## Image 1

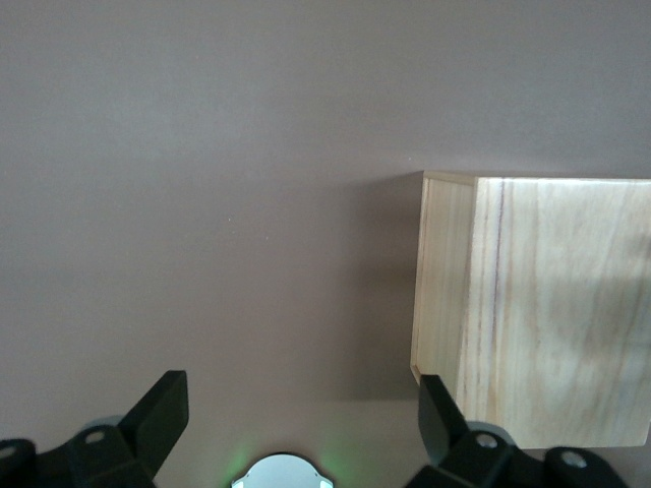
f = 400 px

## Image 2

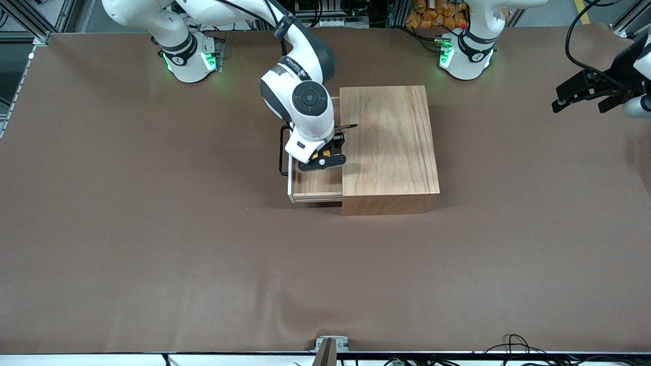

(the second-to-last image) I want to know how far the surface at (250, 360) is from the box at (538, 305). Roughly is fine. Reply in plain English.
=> Just about 46 cm.
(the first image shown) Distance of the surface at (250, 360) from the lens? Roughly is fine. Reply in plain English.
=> Its depth is about 69 cm.
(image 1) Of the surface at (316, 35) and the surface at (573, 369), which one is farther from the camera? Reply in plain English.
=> The surface at (316, 35) is the more distant one.
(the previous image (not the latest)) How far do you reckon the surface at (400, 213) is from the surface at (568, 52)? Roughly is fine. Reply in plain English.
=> It's about 36 cm.
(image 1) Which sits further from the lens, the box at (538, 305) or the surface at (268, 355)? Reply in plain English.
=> the surface at (268, 355)
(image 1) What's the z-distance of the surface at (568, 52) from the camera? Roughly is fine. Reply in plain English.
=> Depth: 61 cm.
